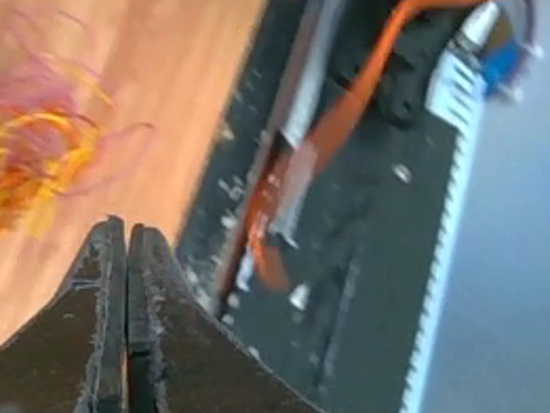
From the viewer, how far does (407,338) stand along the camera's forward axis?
519mm

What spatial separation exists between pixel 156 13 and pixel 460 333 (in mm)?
250

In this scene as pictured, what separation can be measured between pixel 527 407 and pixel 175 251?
0.248 m

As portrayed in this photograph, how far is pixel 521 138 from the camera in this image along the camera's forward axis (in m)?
0.622

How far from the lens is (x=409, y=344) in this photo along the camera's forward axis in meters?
0.518

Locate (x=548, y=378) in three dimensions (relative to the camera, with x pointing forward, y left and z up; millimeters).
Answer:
(584, -160, -101)

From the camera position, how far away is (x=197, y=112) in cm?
46.9

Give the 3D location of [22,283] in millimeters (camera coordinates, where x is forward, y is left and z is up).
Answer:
(391, 111, -34)

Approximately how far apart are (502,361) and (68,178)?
288mm

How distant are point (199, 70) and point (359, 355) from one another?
17.0cm

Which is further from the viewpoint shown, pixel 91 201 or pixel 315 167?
pixel 315 167

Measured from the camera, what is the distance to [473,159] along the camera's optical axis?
0.587 meters

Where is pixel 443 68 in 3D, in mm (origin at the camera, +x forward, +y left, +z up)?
(590, -103, 88)

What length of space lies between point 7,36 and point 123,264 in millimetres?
318

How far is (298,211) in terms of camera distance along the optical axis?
0.494m

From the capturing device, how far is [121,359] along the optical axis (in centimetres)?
9.2

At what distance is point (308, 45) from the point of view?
52.7 centimetres

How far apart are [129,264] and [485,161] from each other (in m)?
0.497

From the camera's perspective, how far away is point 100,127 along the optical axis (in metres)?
0.431
